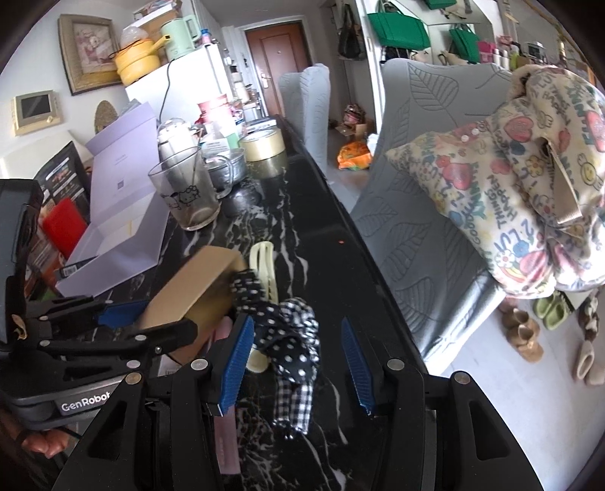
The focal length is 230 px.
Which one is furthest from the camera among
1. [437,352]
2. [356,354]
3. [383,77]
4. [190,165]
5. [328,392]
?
[383,77]

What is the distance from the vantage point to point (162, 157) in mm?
444

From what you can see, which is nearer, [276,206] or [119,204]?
[276,206]

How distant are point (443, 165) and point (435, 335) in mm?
232

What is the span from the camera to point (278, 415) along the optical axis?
0.385ft

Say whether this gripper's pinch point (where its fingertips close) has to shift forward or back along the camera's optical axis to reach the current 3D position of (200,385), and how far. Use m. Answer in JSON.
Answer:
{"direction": "back", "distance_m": 0.062}

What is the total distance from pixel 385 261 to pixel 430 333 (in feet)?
0.530

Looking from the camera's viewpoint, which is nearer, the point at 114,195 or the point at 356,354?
the point at 356,354

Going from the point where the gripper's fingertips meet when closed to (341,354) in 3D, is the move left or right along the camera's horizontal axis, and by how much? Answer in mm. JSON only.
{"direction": "right", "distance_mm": 32}

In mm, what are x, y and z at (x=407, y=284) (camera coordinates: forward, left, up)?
(349, -180, -43)

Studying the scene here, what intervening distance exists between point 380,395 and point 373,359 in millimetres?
17

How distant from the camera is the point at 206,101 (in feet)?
1.544

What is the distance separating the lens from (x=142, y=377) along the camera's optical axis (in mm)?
64

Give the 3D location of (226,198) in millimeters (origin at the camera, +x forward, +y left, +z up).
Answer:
(383, 123, 103)

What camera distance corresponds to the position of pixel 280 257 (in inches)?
9.89

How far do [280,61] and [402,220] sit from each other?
3.877 meters

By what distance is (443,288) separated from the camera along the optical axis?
27.7cm

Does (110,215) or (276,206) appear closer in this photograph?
(276,206)

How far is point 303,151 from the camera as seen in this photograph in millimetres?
477

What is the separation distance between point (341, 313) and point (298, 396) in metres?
0.083

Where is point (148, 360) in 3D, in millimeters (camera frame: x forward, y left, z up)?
(96, 78, -54)

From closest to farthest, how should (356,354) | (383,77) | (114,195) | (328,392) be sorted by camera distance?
(356,354), (328,392), (383,77), (114,195)

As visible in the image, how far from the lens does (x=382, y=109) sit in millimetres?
1542

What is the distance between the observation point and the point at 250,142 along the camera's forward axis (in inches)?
18.27

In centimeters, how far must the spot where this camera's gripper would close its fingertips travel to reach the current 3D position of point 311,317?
3.2

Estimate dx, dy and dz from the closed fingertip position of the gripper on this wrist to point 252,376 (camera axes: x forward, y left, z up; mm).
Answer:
(33, 36, -55)

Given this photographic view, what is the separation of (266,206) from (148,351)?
0.268 m
